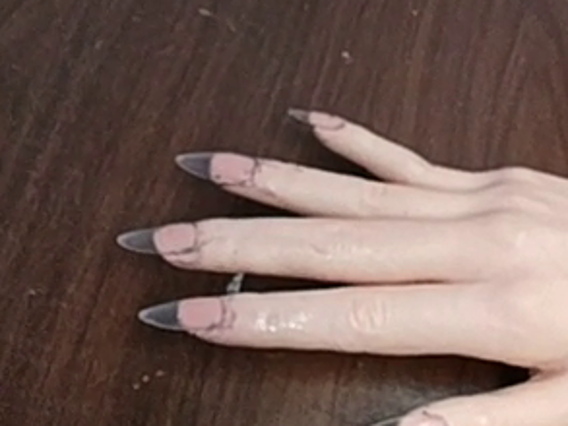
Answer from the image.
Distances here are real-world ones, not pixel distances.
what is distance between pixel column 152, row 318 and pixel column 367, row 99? about 11.7 cm
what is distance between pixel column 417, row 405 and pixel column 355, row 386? about 1.9 cm
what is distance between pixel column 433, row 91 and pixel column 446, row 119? about 1.3 cm
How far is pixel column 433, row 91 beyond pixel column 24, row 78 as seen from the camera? about 3.3 cm
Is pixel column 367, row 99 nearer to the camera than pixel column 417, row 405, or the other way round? pixel column 417, row 405
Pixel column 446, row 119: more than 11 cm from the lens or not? yes
